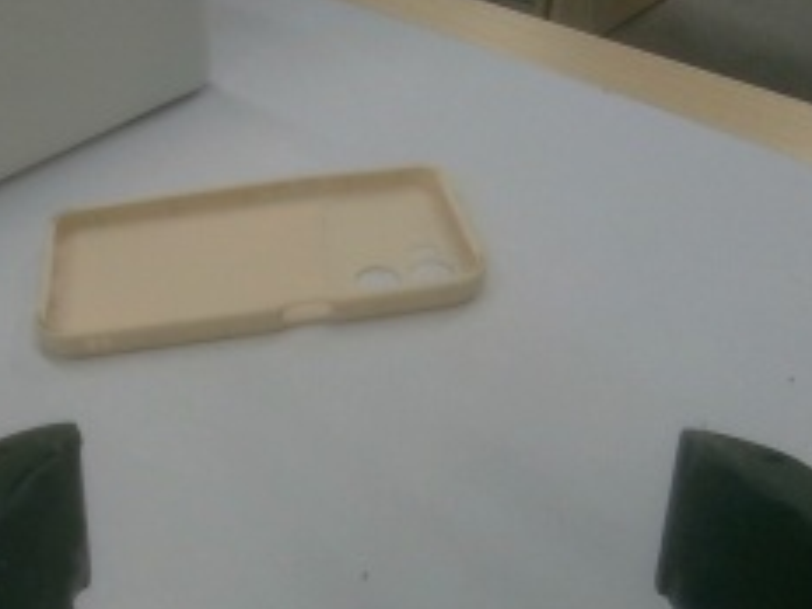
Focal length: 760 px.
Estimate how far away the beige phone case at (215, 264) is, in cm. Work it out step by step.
Physical size ~ 16.8 cm
Edge pixels: (43, 288), (469, 229)
Apparent size = sqrt((469 - 43)**2 + (288 - 229)**2) = 430 px
Depth = focal length * physical size / apparent size = 760 * 16.8 / 430 = 29.7 cm
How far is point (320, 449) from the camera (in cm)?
24.1
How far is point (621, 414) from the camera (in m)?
0.241
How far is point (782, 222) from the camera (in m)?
0.293
